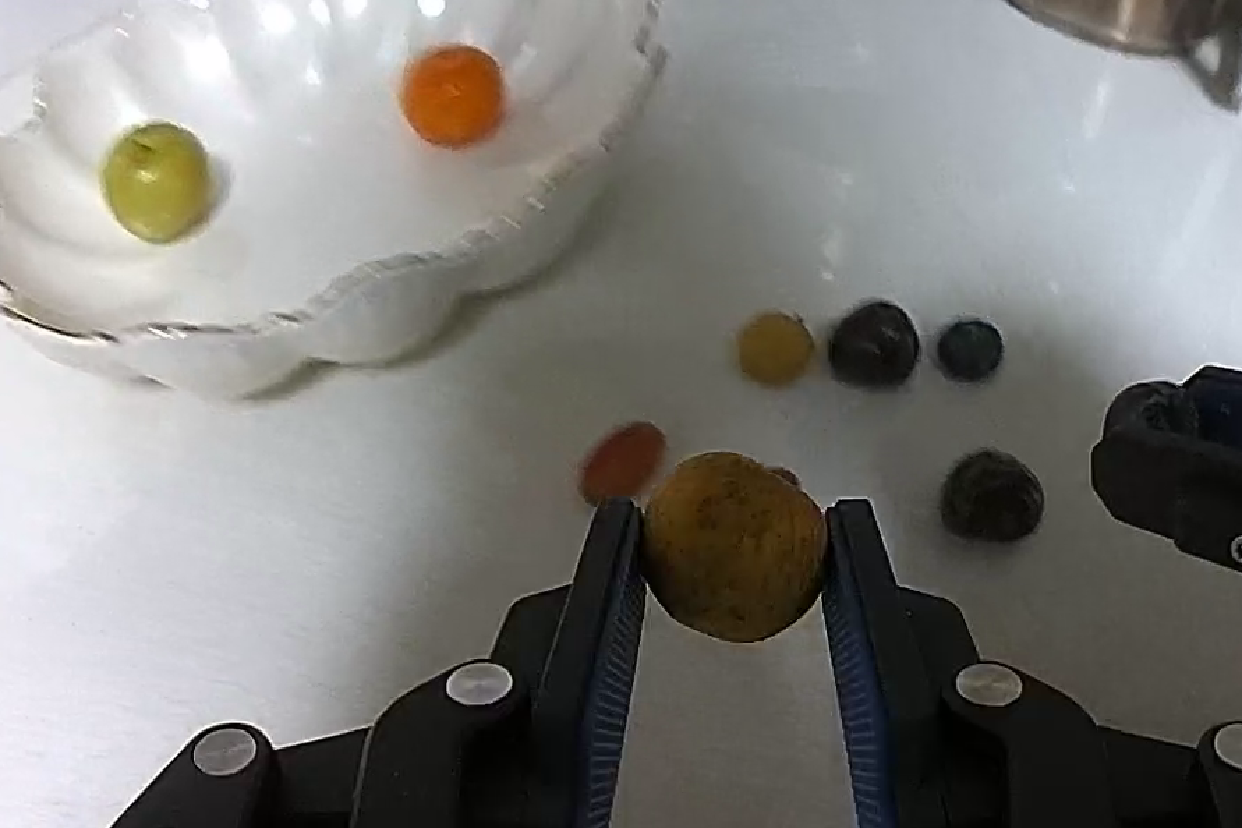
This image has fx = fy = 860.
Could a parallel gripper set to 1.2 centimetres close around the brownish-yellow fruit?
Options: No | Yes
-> No
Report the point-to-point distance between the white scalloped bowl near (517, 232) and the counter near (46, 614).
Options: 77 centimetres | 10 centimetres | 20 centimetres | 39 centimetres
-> 20 centimetres
